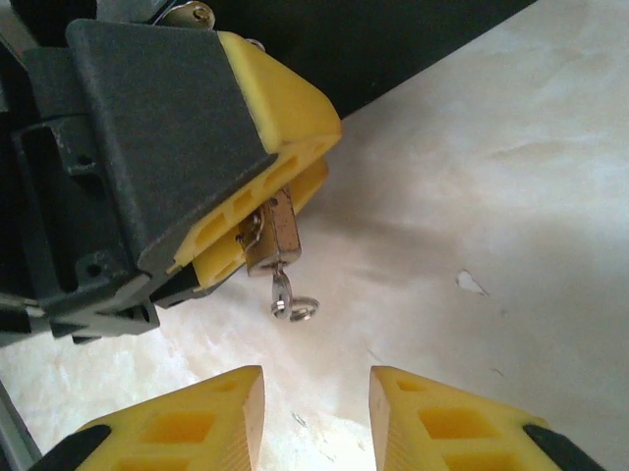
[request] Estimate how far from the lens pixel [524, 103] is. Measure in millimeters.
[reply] 129 millimeters
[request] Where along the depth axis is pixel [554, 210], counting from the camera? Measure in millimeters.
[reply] 116 millimeters
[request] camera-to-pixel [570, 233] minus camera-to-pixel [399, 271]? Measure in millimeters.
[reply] -30 millimeters
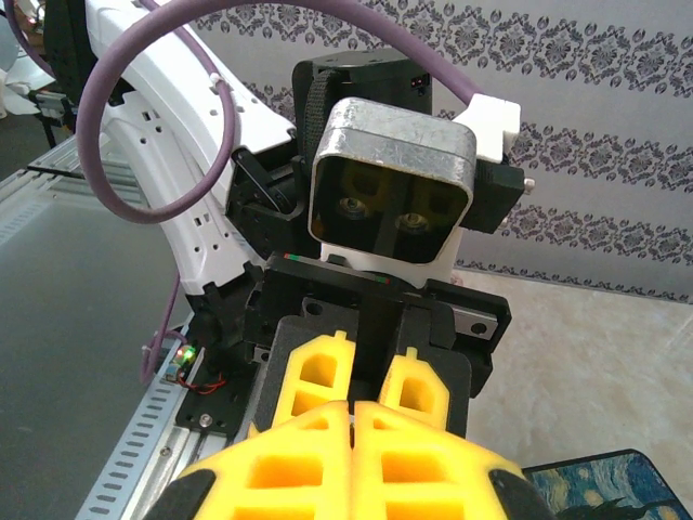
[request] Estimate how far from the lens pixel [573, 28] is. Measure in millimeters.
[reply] 531 millimeters
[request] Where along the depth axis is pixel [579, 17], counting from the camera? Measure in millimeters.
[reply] 523 millimeters
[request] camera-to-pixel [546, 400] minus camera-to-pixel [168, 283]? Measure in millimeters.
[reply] -92 millimeters
